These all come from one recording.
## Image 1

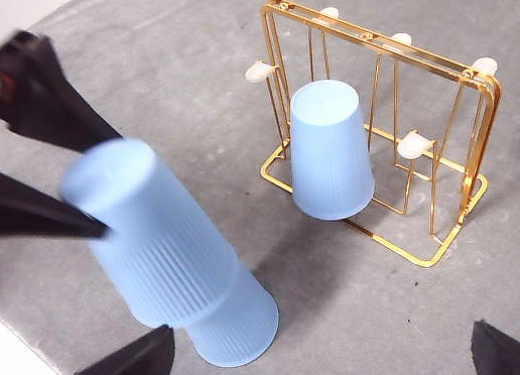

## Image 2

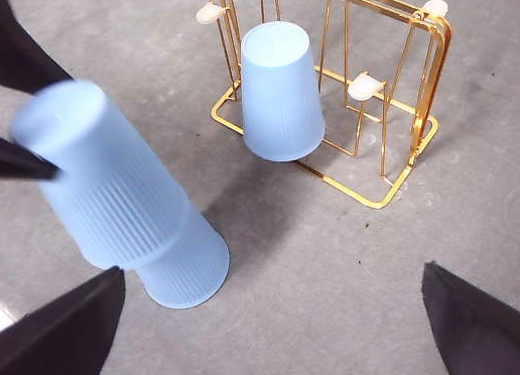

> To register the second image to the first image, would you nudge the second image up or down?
down
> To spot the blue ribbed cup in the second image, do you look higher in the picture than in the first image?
yes
